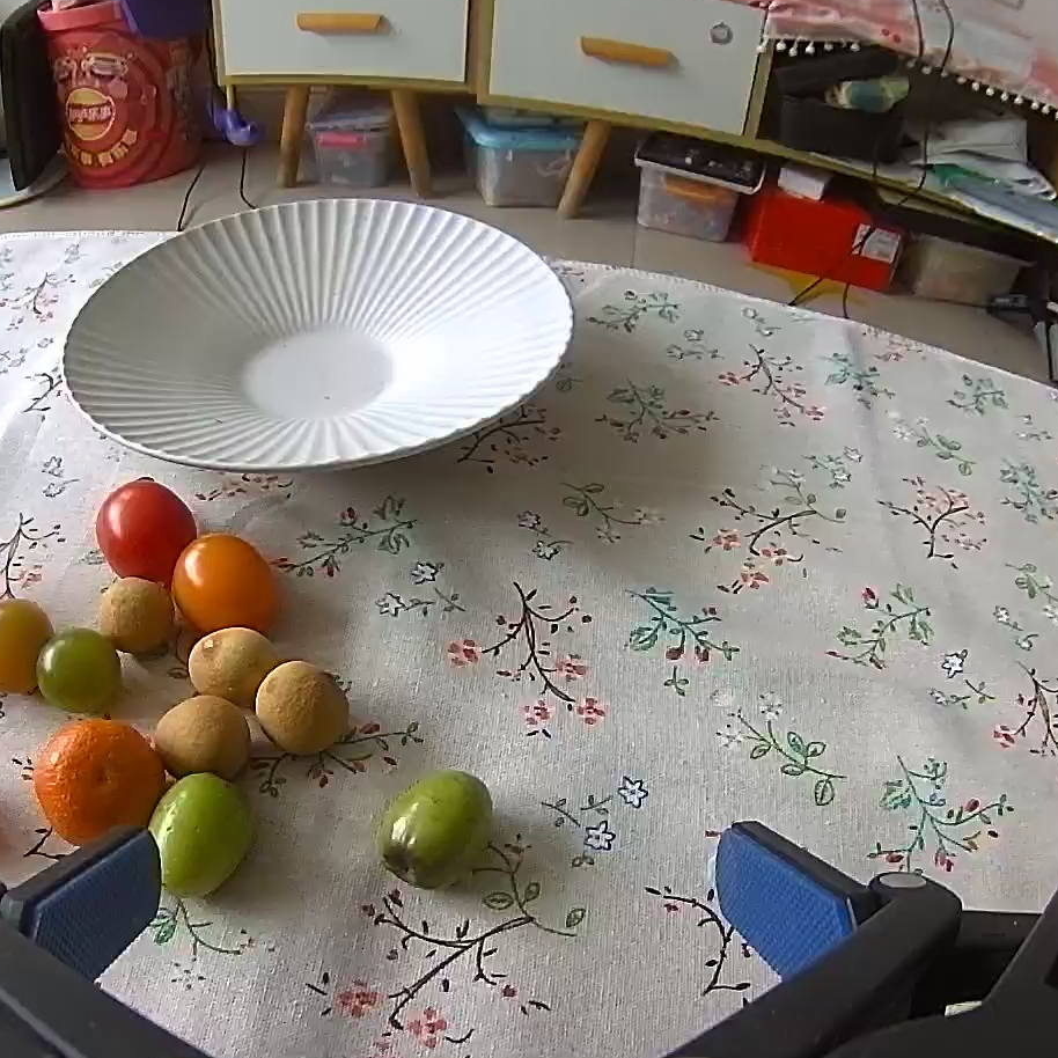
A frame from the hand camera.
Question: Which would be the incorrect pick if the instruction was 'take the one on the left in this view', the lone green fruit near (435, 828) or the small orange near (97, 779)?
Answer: the lone green fruit

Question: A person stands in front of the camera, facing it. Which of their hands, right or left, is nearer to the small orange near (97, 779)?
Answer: right

